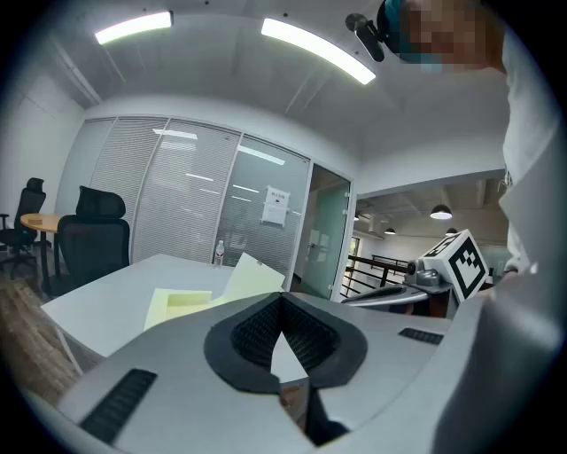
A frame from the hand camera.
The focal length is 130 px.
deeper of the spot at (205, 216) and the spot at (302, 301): the spot at (205, 216)
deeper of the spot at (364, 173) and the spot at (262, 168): the spot at (364, 173)
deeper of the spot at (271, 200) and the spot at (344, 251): the spot at (344, 251)
